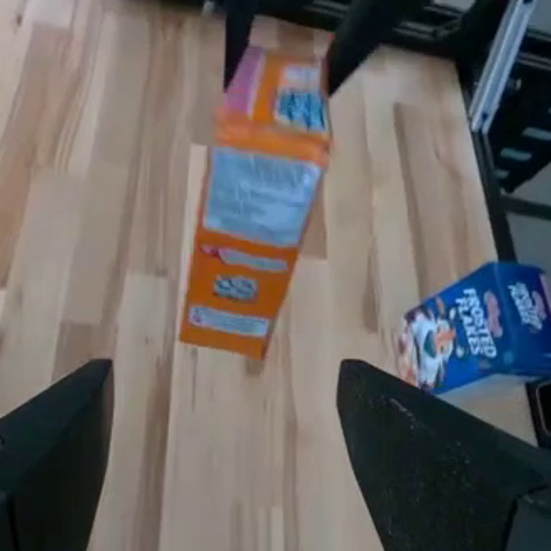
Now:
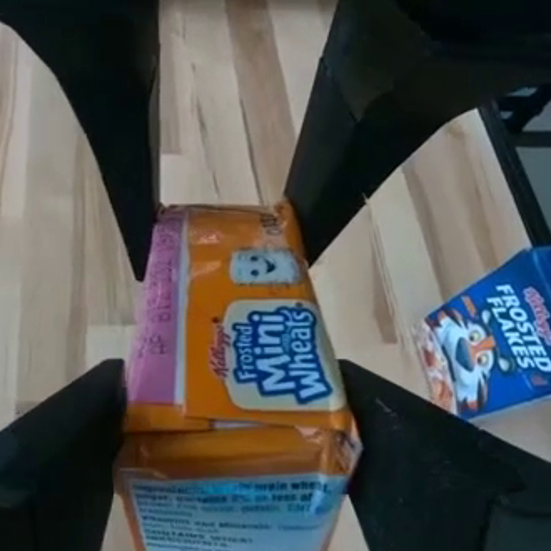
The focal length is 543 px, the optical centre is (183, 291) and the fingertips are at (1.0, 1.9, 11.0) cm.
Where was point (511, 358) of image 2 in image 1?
[466, 346]
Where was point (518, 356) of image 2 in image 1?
[472, 345]
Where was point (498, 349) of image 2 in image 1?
[457, 340]
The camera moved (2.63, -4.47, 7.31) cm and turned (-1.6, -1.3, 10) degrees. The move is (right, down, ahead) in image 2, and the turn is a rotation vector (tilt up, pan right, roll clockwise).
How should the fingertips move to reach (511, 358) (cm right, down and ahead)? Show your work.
In image 1: (466, 346)
Lens distortion: small
With the camera's turn undone = (466, 346) rotated by (1.6, 1.3, -10) degrees = (485, 280)
Parallax in y = 280 - 358 = -78 px
Pixels from centre = 280 - 291 = -11 px
Depth = (focal length · move down - pixels from centre · move ahead) / parallax = (543 · (-4.47) - (-11) · 7.31) / (-78) = (-2427.21 - (-80.41)) / (-78) = -2346.8 / (-78) = 30.1 cm
Right of the camera ≈ 18.4 cm
Down from the camera ≈ 3.7 cm
Offset = (right, down, depth) - fingertips = (18.4, 3.7, 30.1) - (1.0, 1.9, 11.0) = (17.4, 1.8, 19.1) cm
Between the fingers? no
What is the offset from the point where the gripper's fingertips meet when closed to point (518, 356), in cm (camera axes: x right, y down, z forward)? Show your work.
In image 1: (472, 345)
Lens distortion: small
With the camera's turn undone = (472, 345) rotated by (1.6, 1.3, -10) degrees = (491, 278)
Parallax in y = 278 - 356 = -78 px
Pixels from centre = 278 - 291 = -13 px
Depth = (focal length · move down - pixels from centre · move ahead) / parallax = (543 · (-4.47) - (-13) · 7.31) / (-78) = (-2427.21 - (-95.03)) / (-78) = -2332.18 / (-78) = 29.9 cm
Right of the camera ≈ 18.6 cm
Down from the camera ≈ 3.6 cm
Offset = (right, down, depth) - fingertips = (18.6, 3.6, 29.9) - (1.0, 1.9, 11.0) = (17.6, 1.7, 18.9) cm
Between the fingers? no
